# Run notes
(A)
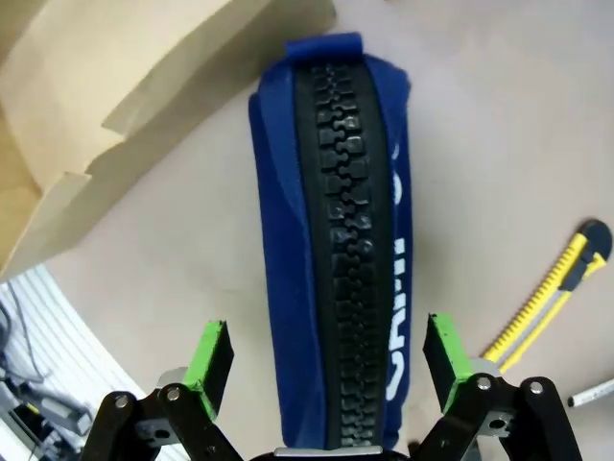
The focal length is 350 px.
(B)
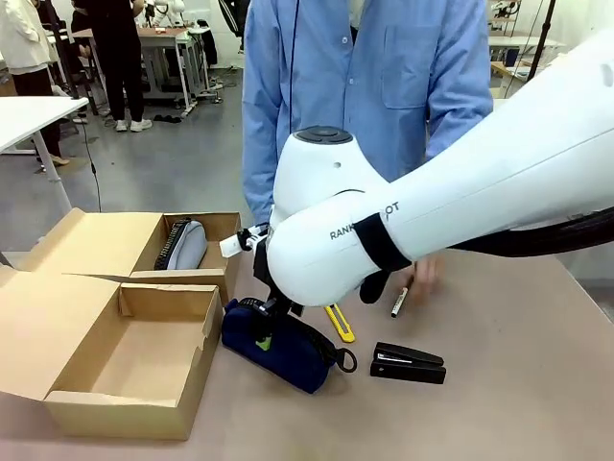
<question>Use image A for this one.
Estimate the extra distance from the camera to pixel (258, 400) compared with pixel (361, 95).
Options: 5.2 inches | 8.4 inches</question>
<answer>5.2 inches</answer>
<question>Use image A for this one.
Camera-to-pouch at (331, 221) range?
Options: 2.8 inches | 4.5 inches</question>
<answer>4.5 inches</answer>
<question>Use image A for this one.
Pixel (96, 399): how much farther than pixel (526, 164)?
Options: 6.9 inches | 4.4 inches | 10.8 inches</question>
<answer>10.8 inches</answer>
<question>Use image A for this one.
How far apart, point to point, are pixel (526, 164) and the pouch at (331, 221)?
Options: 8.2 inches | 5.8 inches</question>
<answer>5.8 inches</answer>
